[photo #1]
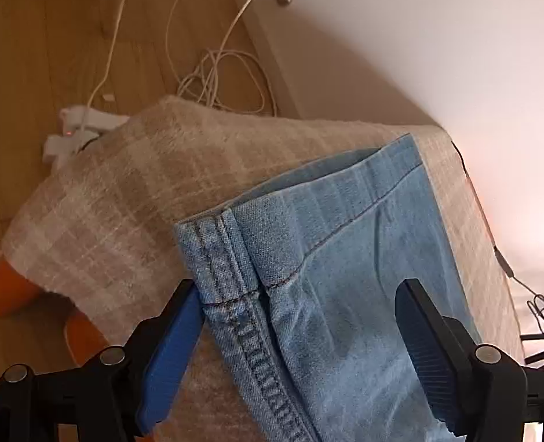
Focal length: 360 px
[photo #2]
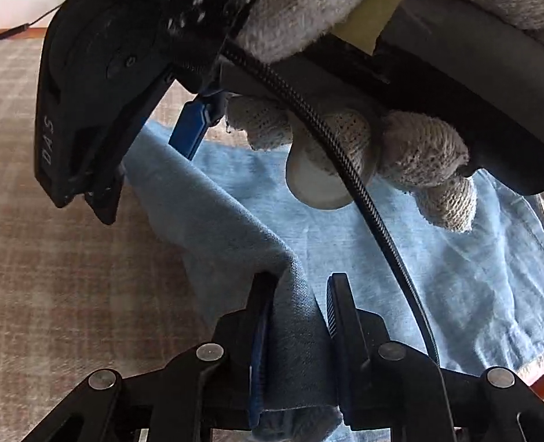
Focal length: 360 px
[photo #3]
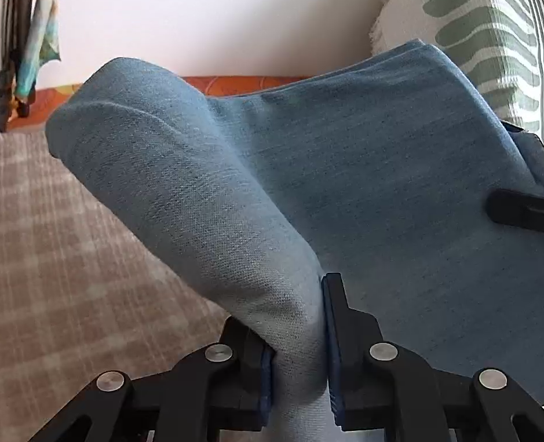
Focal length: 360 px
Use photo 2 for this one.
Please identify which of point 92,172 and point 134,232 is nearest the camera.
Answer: Point 92,172
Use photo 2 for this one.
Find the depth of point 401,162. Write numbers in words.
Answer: Four inches
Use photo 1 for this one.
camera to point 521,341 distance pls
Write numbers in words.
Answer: Twenty-one inches
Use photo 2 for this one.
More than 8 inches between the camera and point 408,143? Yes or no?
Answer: No
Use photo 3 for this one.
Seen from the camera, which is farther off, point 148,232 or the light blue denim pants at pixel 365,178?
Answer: The light blue denim pants at pixel 365,178
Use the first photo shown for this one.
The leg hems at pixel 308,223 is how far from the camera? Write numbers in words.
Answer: Six inches
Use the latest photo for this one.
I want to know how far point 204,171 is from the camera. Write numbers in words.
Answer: Four inches
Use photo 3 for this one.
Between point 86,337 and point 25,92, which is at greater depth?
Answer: Point 25,92
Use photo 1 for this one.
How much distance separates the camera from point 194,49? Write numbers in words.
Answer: Twenty-eight inches
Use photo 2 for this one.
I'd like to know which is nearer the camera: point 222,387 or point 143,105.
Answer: Point 222,387
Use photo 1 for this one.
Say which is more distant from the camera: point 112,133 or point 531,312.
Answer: Point 531,312
